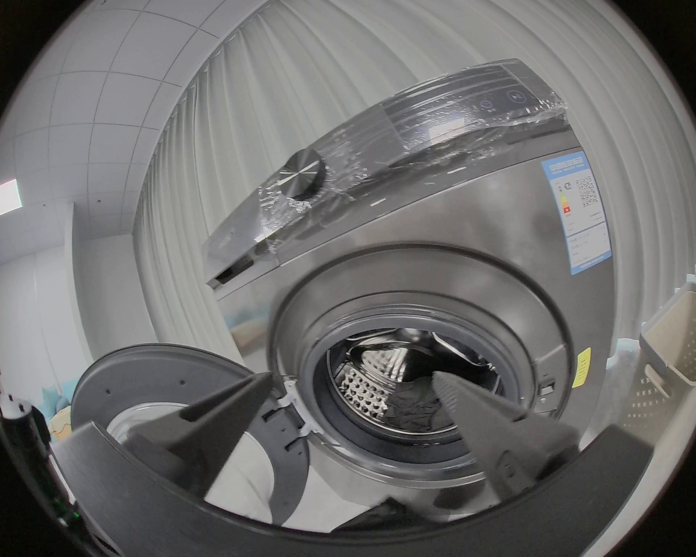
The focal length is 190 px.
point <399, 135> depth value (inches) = 5.9
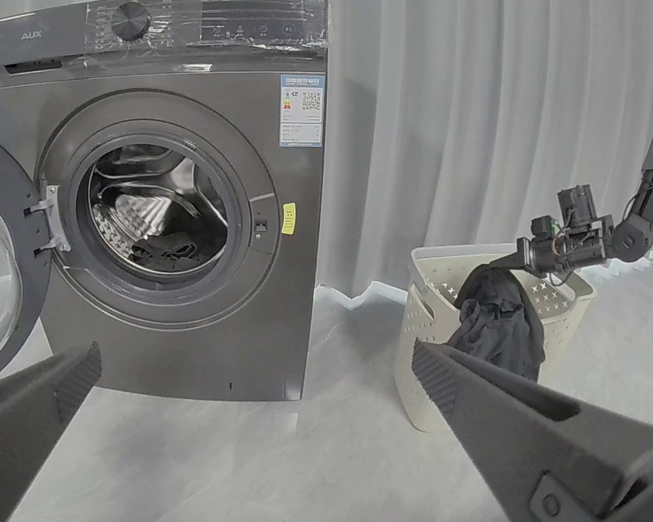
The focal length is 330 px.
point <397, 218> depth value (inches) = 44.2
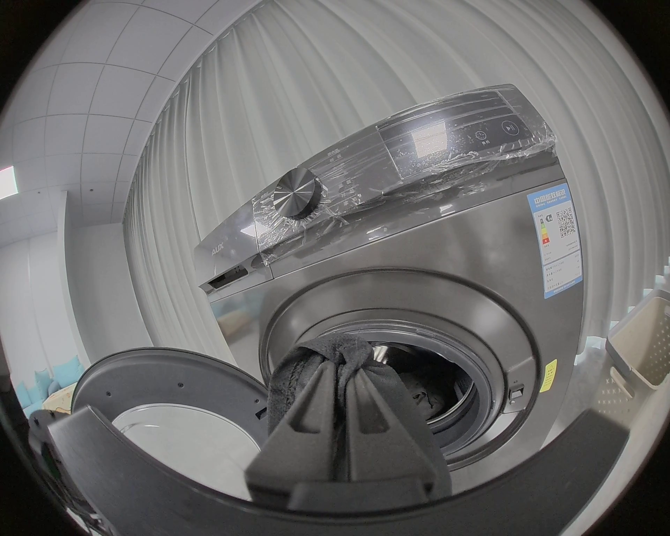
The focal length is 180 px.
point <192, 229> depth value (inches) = 38.0
